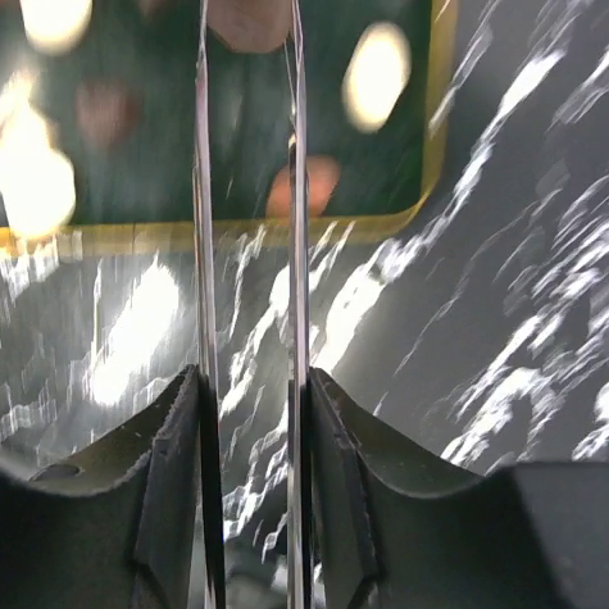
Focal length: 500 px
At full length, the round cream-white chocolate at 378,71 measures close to 0.056m.
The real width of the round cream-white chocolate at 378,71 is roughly 0.033m.
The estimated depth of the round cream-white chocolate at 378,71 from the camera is 0.268m.
